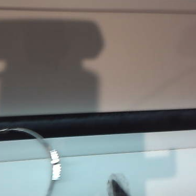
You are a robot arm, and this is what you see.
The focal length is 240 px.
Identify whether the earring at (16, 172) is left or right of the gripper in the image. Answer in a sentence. To center on the earring at (16, 172), the arm must translate left.
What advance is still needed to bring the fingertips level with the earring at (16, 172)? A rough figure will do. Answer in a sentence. The approach depth from the fingertips to the earring at (16, 172) is about 5 centimeters.
